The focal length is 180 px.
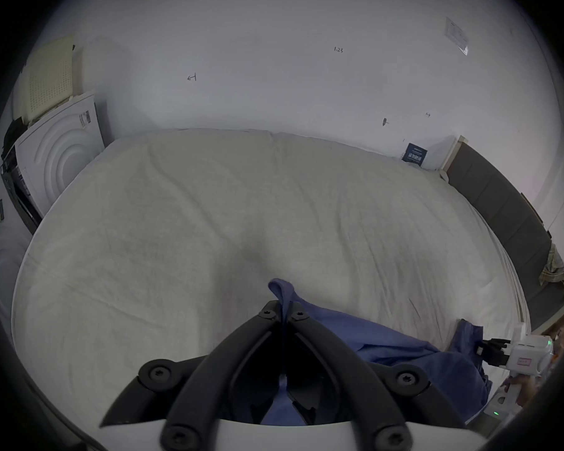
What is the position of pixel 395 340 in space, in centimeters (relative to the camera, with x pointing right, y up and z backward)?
(16.5, -17.2, -19.0)

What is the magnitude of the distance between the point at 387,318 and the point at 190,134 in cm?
87.1

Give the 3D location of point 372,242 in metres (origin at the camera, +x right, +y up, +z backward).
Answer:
(0.199, -0.039, -0.358)

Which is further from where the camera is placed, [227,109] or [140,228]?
[227,109]

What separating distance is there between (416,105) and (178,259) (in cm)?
119.8

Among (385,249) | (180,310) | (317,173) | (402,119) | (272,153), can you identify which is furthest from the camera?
(402,119)

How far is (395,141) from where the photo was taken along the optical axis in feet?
2.628

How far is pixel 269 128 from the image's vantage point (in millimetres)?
787

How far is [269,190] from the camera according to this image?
16.61 inches

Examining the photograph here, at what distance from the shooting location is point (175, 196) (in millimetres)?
365

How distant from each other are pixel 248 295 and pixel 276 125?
31.14 inches

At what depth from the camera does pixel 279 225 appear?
0.351m

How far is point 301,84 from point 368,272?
0.794 metres

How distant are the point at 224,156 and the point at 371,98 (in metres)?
0.747

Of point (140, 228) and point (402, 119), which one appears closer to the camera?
point (140, 228)

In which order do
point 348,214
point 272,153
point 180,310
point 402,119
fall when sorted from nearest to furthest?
point 180,310 → point 348,214 → point 272,153 → point 402,119

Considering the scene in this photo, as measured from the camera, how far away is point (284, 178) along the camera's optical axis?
18.45 inches

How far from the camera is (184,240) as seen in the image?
0.963ft

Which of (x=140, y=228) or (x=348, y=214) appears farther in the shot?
(x=348, y=214)

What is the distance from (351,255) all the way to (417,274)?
17.4 centimetres

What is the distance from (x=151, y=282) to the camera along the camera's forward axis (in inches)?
9.11

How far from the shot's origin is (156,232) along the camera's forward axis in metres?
0.292

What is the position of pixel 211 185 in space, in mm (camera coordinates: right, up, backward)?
(-173, 97, -407)
